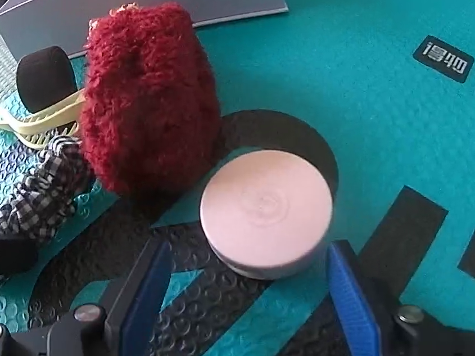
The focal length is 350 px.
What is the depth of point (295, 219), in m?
0.122
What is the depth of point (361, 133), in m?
0.169
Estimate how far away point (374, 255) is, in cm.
13.1
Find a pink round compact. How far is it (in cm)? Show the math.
Location: (266, 207)
Opposite edges: (205, 187), (323, 238)
Apparent size = √((323 - 205)² + (238 - 187)²) = 129 px
True size ≈ 4.9 cm
Depth = focal length · true size / apparent size = 350 · 4.9 / 129 = 13.3 cm
